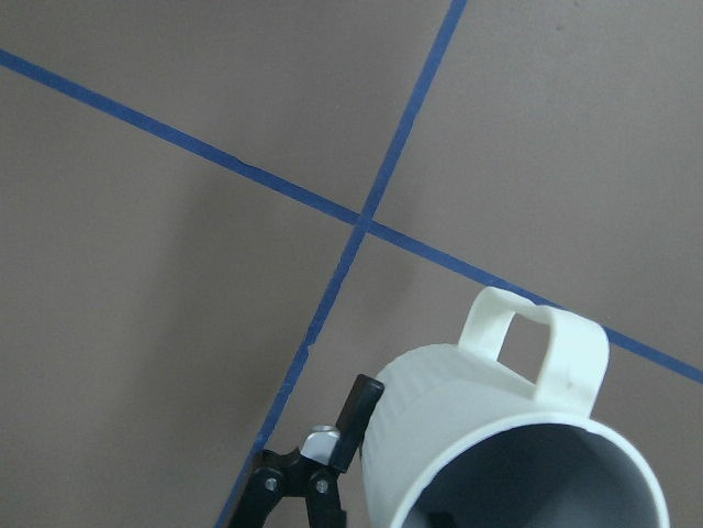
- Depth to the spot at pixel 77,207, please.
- 36.1 centimeters
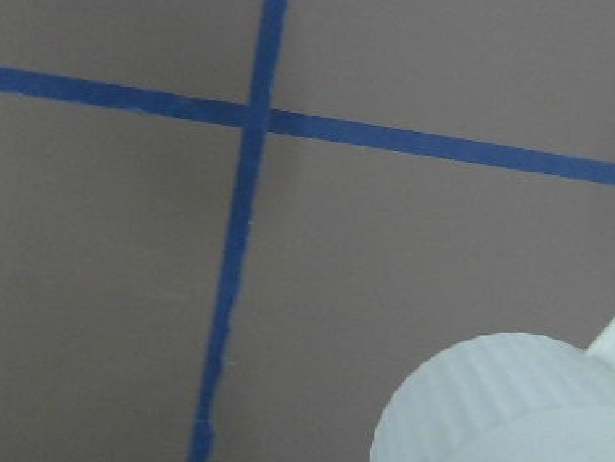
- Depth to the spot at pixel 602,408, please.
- 15.1 centimeters
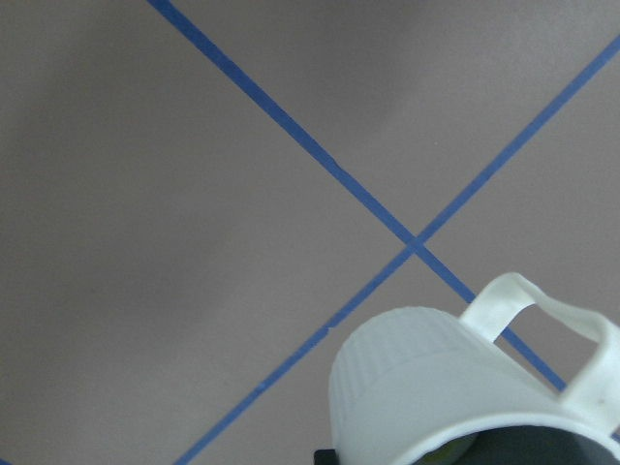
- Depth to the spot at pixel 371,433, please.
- 14.1 centimeters
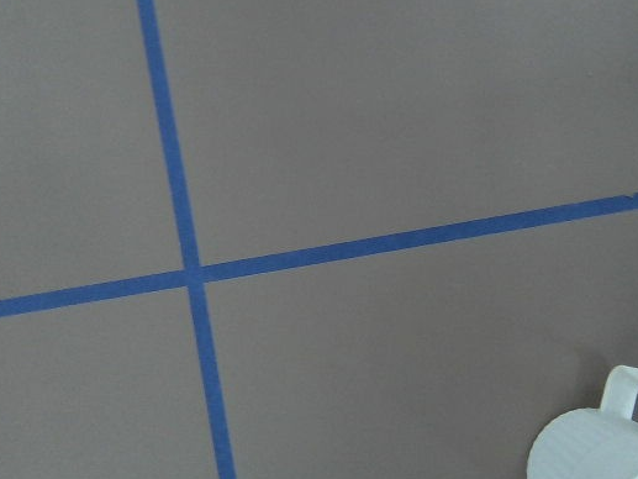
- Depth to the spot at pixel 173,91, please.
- 34.4 centimeters
